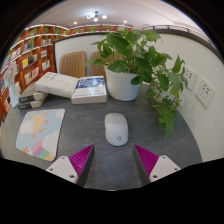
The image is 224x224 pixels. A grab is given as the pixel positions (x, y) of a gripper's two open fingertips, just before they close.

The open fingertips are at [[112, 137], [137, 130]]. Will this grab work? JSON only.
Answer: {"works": false, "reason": "finger_hits_object"}

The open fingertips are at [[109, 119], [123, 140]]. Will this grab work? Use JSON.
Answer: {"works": false, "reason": "too_narrow"}

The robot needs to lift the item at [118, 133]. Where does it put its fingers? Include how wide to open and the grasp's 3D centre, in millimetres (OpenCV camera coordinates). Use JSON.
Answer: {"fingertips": [[101, 129], [129, 128]], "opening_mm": 83, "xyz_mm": [10, 50, 246]}

